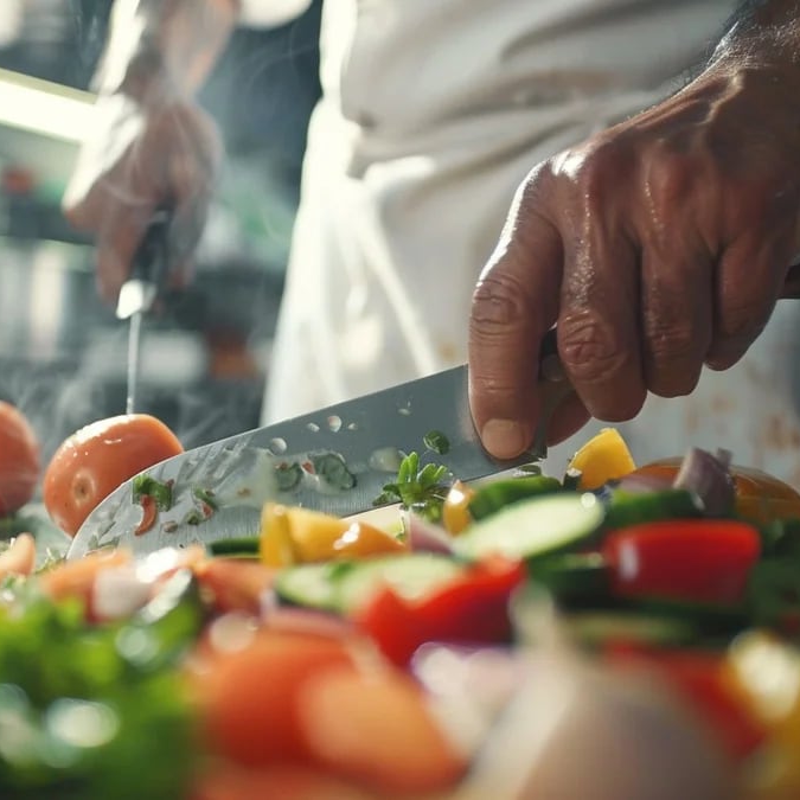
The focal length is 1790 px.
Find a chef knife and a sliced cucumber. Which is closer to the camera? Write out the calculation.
Chef knife: pixel (336, 453), depth ≈ 75.4 cm
Sliced cucumber: pixel (363, 580), depth ≈ 55.1 cm
Compare the depths: 55.1 < 75.4
Answer: sliced cucumber
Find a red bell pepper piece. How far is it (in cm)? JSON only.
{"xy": [443, 613], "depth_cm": 51.6}
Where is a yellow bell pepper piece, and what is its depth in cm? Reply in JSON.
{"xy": [318, 537], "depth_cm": 62.8}
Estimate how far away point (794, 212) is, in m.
0.693
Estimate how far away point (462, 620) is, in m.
0.520
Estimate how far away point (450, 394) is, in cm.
74.2
